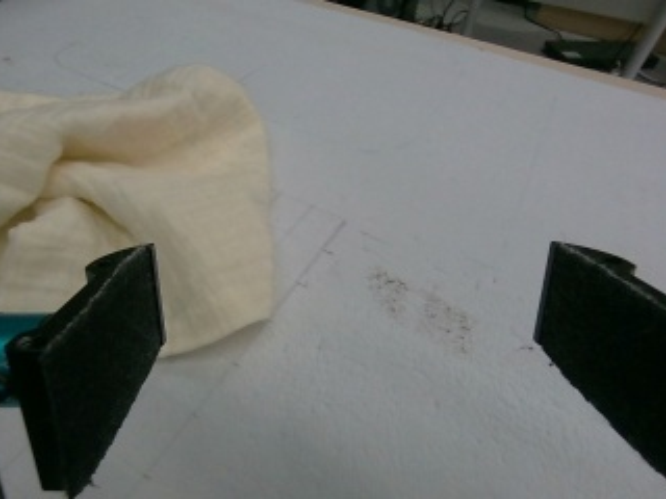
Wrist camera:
In this image, the depth of the point at (571, 281) is roughly 9 cm.
The range from the camera to the point at (165, 221) is 19 cm.
The picture puts the point at (479, 271) at a depth of 22 cm.
